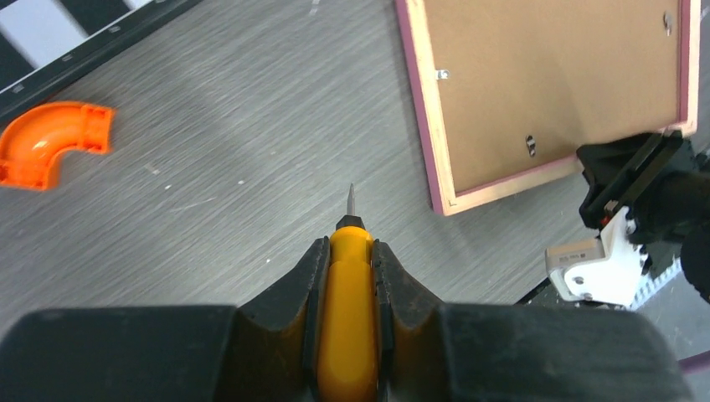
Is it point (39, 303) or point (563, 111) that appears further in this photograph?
point (563, 111)

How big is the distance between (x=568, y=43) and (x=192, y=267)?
413mm

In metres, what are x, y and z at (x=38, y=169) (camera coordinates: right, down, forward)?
(-0.219, -0.023, 0.248)

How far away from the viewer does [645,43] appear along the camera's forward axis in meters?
0.388

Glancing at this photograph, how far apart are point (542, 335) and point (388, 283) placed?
63mm

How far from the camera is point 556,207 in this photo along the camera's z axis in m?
0.404

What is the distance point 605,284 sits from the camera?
0.869 feet

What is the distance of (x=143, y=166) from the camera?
0.917 feet

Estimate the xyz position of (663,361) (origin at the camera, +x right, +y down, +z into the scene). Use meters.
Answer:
(0.027, 0.014, 0.032)

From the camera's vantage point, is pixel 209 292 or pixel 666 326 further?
pixel 666 326

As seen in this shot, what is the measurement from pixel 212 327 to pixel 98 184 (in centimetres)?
30.2

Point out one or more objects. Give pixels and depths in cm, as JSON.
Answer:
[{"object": "orange-handled screwdriver", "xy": [350, 317], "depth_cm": 9.0}]

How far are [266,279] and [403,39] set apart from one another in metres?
0.245

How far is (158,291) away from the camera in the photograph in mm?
302

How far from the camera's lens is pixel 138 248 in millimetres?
291

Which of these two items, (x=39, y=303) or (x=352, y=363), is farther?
(x=39, y=303)

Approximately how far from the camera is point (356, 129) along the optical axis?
32.2 centimetres

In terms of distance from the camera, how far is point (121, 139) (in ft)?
0.890
